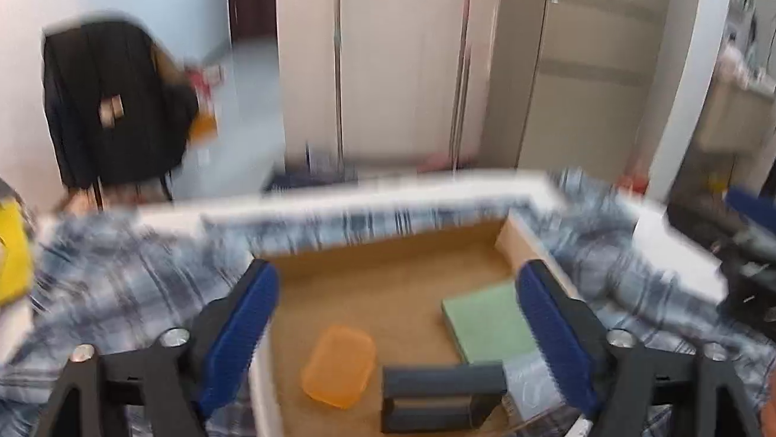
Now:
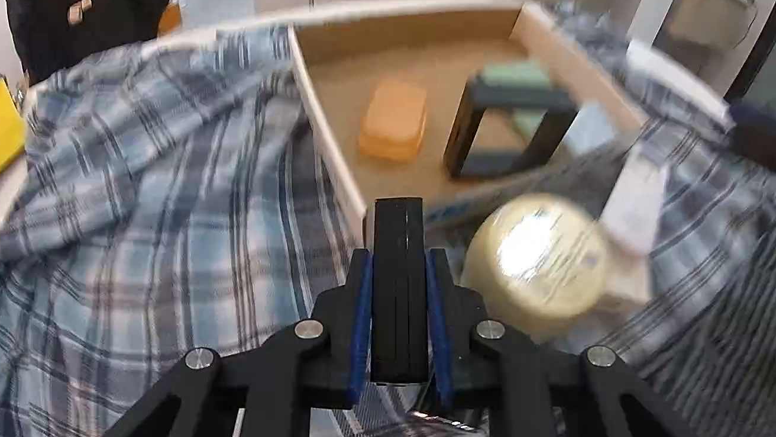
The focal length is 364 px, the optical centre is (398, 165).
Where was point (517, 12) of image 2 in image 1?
[501, 222]
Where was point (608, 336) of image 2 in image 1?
out of view
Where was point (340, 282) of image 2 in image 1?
out of view
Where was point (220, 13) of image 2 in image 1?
[253, 127]
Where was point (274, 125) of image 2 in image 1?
hidden
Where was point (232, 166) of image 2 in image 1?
hidden
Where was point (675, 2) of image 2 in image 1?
[703, 113]
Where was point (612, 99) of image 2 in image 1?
hidden
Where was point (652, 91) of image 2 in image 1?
[647, 297]
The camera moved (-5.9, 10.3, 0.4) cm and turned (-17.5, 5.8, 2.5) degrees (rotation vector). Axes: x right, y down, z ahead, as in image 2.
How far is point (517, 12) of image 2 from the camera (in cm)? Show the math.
Match in image 1: (501, 222)
Lens distortion: too large to triangulate
Estimated depth ~ 34.3 cm
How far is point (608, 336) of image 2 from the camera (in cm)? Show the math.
Match in image 1: out of view, so can't triangulate
Estimated depth ~ 17.0 cm
